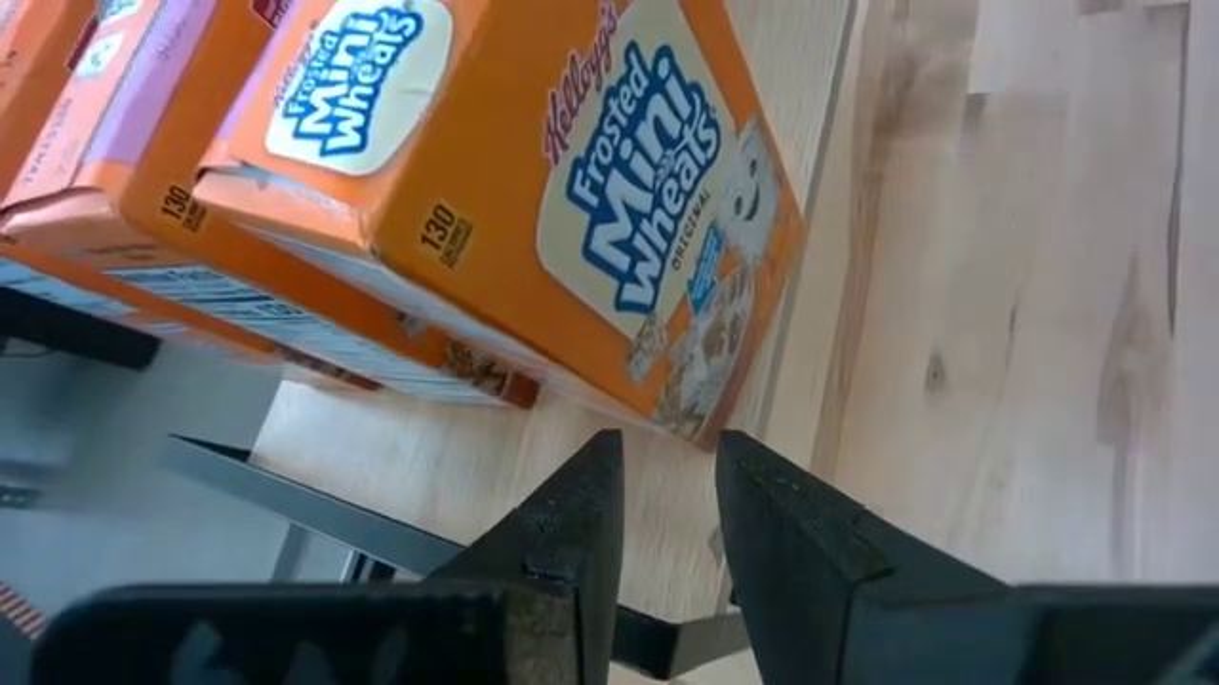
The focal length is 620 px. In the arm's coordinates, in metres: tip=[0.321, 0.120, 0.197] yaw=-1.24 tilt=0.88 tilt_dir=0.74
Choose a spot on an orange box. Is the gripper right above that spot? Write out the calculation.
Orange box: at (103, 212)
Spot straight below the gripper: (834, 564)
Error right in the image ≈ -0.069 m
Error up in the image ≈ 0.030 m
Image right, in the arm's axes = (cos(yaw), sin(yaw)) = (cos(-1.24), sin(-1.24)) = (0.325, -0.946)
Image up, in the arm's axes = (-sin(yaw), cos(yaw)) = (0.946, 0.325)
Move = error right · image right + error up · image up = -0.069 · (0.325, -0.946) + 0.030 · (0.946, 0.325) = (0.006, 0.075) m
Goal = tip + move = (0.321, 0.120) + (0.006, 0.075) = (0.327, 0.195) m
Distance to move = √(0.006² + 0.075²) = 0.075 m
Lined up (within 0.02 m)? 0.075 ≥ 0.02, so no
